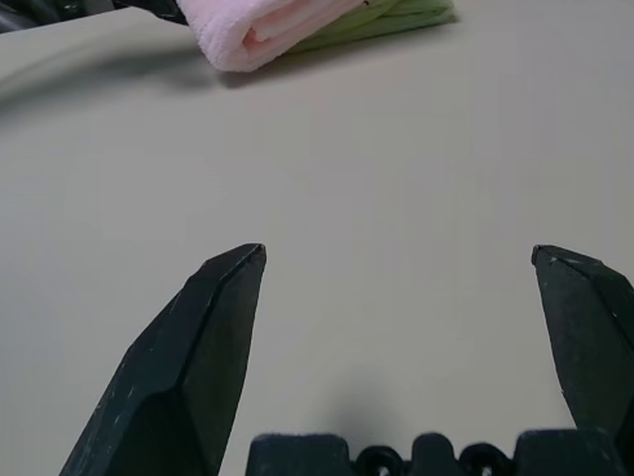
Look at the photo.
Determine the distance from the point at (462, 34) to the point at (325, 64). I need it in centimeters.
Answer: Close to 11.8 cm.
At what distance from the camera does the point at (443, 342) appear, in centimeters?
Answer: 17.1 cm.
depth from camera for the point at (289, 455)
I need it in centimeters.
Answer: Looks like 6.5 cm.
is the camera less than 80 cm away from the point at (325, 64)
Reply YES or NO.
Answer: YES.
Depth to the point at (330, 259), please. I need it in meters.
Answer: Roughly 0.212 m from the viewpoint.
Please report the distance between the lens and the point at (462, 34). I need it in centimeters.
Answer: 40.4 cm from the camera.
